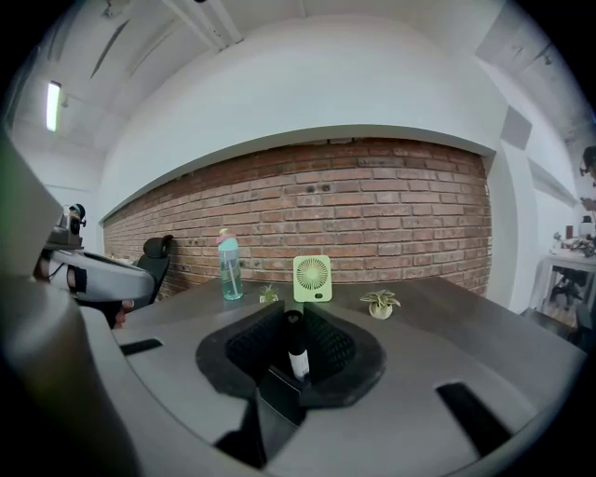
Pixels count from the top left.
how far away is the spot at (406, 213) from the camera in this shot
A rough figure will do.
Approx. 0.55 m
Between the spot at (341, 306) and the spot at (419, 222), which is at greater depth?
The spot at (419, 222)
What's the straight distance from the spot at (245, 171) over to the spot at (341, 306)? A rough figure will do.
Approx. 0.78 m
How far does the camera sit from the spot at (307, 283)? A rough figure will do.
Approx. 0.48 m
